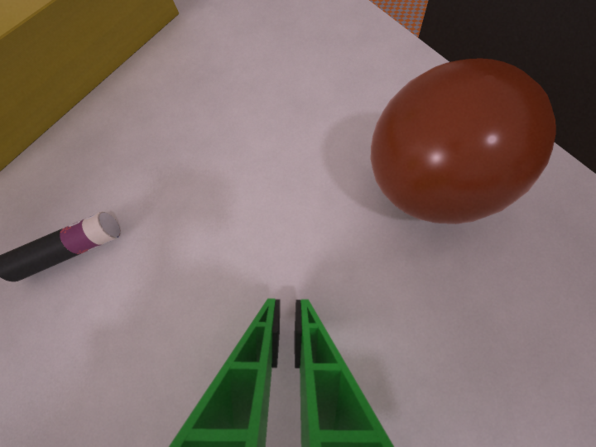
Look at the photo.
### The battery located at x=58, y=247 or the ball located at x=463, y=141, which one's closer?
ball

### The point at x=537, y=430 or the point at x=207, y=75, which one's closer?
point at x=537, y=430

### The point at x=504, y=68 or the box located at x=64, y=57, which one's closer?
point at x=504, y=68

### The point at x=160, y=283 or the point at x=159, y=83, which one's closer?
point at x=160, y=283

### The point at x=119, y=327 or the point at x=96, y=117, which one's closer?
point at x=119, y=327

